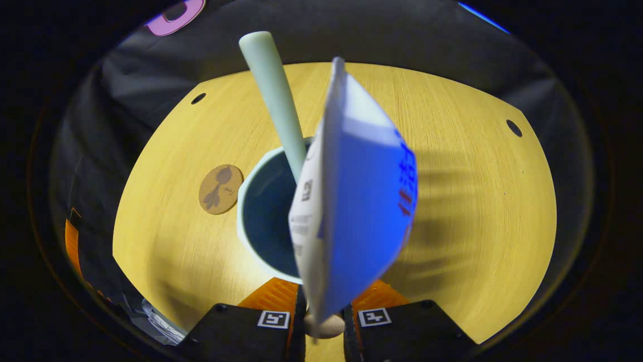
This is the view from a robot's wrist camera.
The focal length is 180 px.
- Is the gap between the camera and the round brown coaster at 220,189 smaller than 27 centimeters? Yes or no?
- Yes.
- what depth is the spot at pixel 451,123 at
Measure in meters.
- 0.225 meters.
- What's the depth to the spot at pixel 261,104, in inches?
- 11.5 inches.
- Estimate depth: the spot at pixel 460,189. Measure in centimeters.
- 17.5 centimeters.
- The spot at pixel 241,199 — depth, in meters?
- 0.087 meters.
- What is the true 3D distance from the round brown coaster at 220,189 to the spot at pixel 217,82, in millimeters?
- 464 millimeters.
